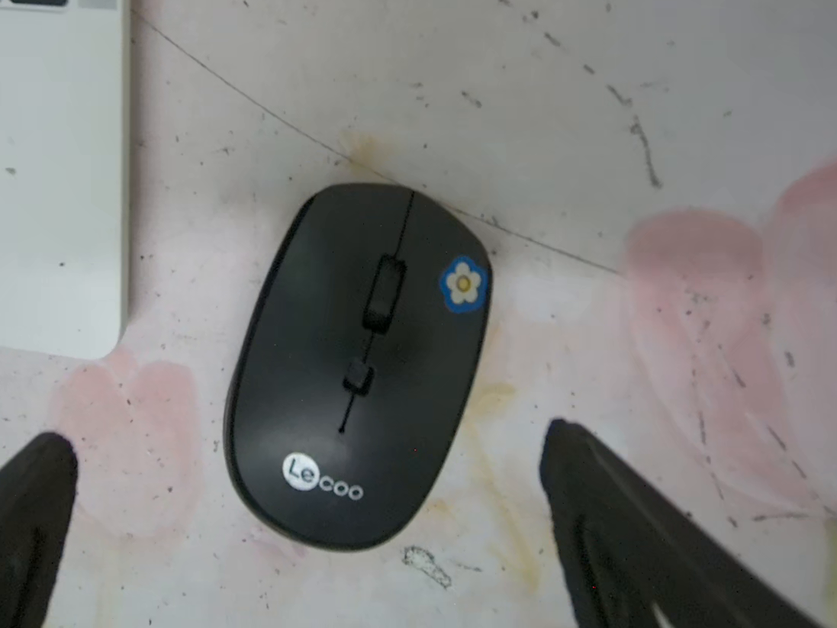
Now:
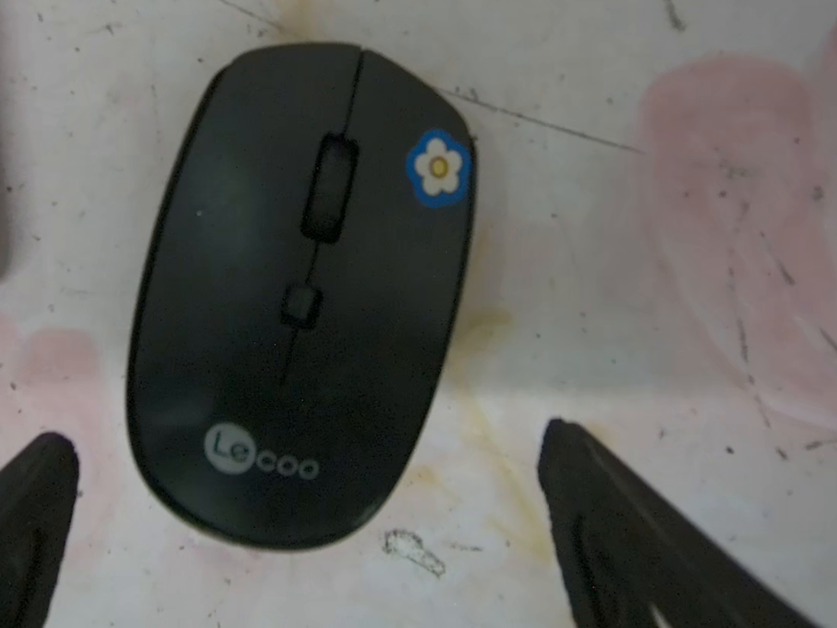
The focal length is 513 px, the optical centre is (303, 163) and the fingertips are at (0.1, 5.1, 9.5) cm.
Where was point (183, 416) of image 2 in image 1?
[269, 445]
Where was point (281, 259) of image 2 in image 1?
[346, 341]
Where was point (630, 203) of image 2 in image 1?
[614, 312]
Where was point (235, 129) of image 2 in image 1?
[318, 245]
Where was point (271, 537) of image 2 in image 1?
[324, 539]
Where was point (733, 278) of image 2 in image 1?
[695, 378]
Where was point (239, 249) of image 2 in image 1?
[316, 332]
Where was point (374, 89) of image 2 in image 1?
[419, 223]
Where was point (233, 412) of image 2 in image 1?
[305, 447]
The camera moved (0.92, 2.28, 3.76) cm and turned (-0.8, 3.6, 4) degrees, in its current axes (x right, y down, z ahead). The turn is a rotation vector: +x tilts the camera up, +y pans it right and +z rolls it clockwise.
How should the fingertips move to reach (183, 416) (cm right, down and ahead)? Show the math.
In image 1: (269, 445)
Lens distortion: small
Corrected for the turn = (269, 445) rotated by (0.8, -3.6, -4) degrees = (256, 440)
Disparity in x = 256 − 183 = 73 px
Pixels from centre = 256 − 303 = -47 px
Depth = (focal length × move right − pixels from centre × move ahead) / disparity = (513 × 0.92 − (-47) × 3.76) / 73 = (471.96 − (-176.72)) / 73 = 648.68 / 73 = 8.9 cm
Right of the camera ≈ -2.1 cm
Down from the camera ≈ 4.1 cm
Offset = (right, down, depth) − fingertips = (-2.1, 4.1, 8.9) − (0.1, 5.1, 9.5) = (-2.2, -1.0, -0.6) cm
Between the fingers? maybe
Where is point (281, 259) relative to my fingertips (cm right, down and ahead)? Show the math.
In image 1: (346, 341)
Lens distortion: small, but non-square pixels can throw off triangulation
Depth by eye ≈ 9.1 cm
Right of the camera = (x − centre x) × depth / focal length = (281 − 303) × 9.1 / 513 = -0.4 cm
Down from the camera = (y − centre y) × depth / focal length = (259 − 163) × 9.1 / 513 = 1.7 cm
Offset = (right, down, depth) − fingertips = (-0.4, 1.7, 9.1) − (0.1, 5.1, 9.5) = (-0.5, -3.4, -0.4) cm
Between the fingers? no
